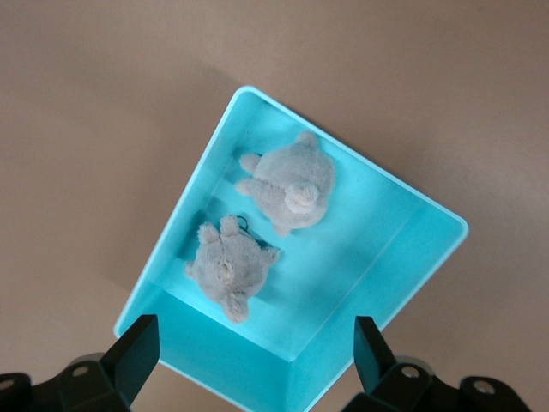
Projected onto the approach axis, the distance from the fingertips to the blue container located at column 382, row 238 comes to 0.249 m.
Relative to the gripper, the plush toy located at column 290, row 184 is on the right.
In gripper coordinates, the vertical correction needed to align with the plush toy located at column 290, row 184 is 0.072 m up.
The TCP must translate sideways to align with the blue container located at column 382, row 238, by 0.140 m to the right.
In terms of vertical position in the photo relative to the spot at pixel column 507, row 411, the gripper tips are further up.
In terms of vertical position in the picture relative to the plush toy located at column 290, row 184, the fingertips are further down.
